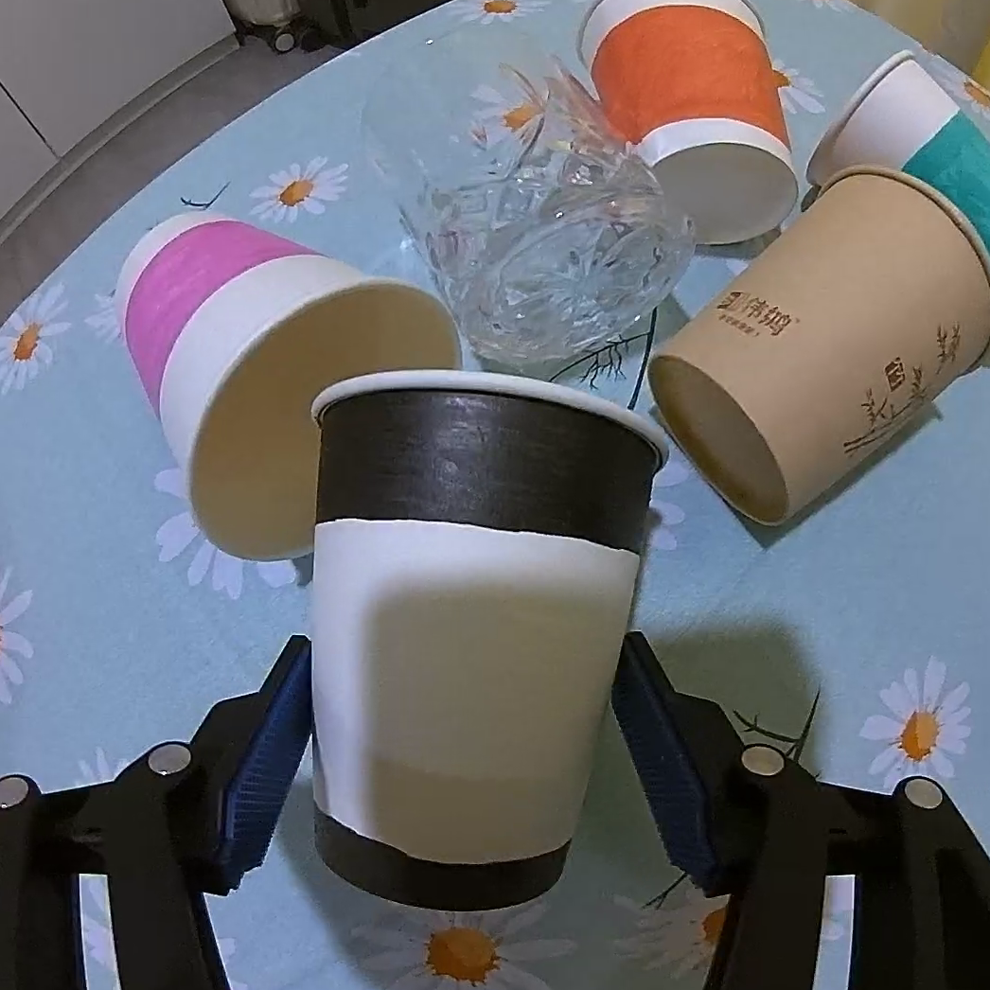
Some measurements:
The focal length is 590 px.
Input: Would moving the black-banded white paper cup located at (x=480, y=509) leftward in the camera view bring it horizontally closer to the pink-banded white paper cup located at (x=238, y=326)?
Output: yes
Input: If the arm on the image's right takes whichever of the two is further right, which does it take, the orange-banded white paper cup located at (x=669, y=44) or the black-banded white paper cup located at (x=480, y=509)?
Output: the orange-banded white paper cup
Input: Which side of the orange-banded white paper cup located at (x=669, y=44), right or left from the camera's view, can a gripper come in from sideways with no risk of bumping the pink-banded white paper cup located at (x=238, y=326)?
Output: right
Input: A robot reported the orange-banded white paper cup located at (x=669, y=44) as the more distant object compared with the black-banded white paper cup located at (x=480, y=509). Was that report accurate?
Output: yes
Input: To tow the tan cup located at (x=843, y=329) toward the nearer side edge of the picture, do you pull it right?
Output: yes
